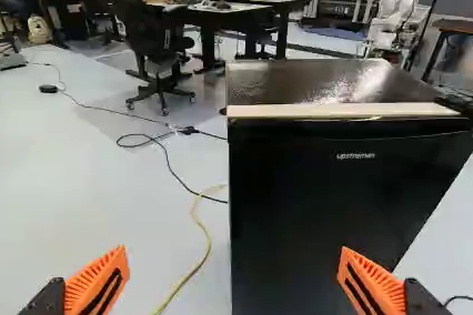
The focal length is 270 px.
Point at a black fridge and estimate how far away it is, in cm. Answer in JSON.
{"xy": [348, 150], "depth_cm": 47.5}
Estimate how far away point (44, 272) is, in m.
1.131
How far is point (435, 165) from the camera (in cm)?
50.3
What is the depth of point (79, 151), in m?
1.913
